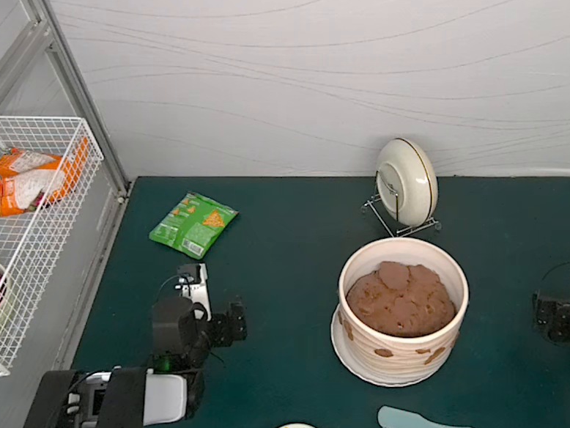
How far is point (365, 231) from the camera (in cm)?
116.7
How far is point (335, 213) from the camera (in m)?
1.17
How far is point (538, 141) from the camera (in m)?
1.19
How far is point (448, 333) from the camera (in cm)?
79.7
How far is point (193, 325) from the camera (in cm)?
75.8
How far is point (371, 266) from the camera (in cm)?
92.8
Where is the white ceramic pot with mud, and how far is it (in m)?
(401, 311), 0.890 m
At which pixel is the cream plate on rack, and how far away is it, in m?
(406, 186), 1.012 m
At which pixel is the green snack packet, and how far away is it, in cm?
(194, 225), 111.5 cm
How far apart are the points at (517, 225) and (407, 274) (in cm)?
36.4
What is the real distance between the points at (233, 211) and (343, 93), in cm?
34.8
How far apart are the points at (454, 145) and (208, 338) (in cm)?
68.0
